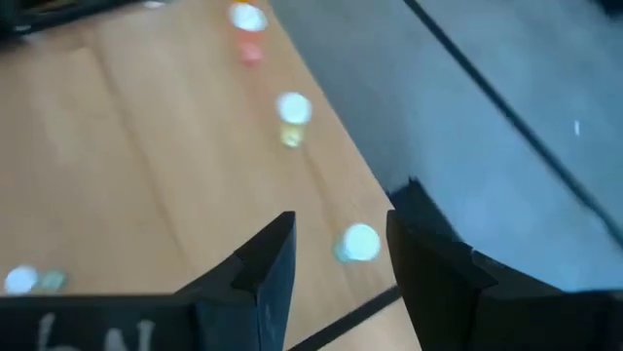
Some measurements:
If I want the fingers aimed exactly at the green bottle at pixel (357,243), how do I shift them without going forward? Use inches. Right: 1.0 inches and down: 3.0 inches
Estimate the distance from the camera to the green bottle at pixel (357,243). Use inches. 9.2 inches
